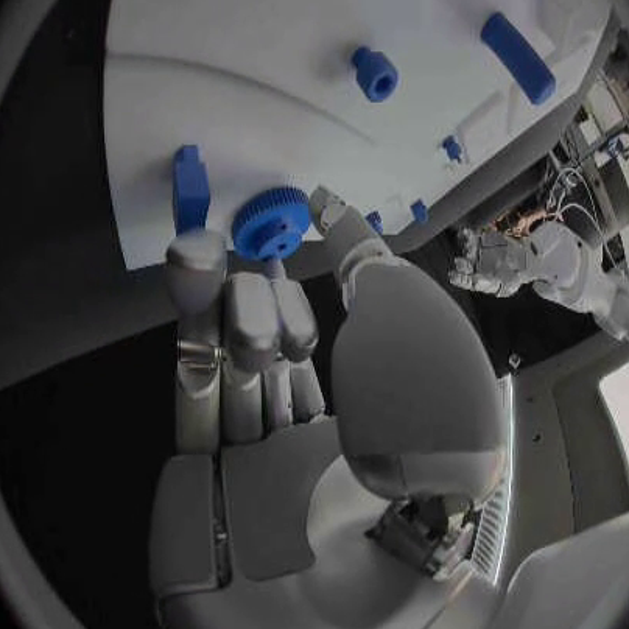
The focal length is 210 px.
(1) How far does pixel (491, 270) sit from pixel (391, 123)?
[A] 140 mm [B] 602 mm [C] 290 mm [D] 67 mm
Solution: C
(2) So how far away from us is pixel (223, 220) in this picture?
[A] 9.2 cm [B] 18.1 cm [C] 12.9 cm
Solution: C
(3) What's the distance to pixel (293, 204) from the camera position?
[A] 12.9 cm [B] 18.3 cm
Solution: A
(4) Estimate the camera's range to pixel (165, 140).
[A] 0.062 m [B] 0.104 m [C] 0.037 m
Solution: A
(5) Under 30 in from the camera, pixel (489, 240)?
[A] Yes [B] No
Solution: A
